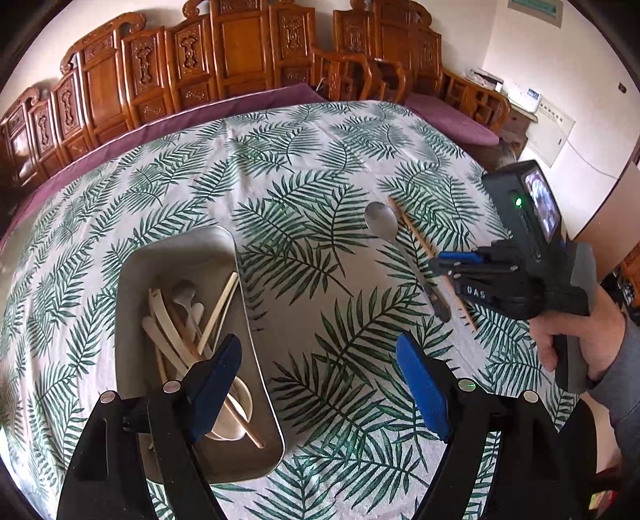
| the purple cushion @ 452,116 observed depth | 34 inches. |
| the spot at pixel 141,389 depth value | 6 inches. |
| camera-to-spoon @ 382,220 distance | 11 inches. |
